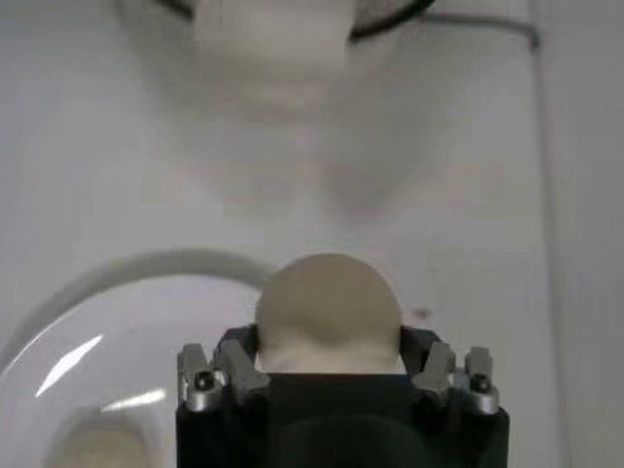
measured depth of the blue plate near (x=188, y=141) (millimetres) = Blue plate not visible.
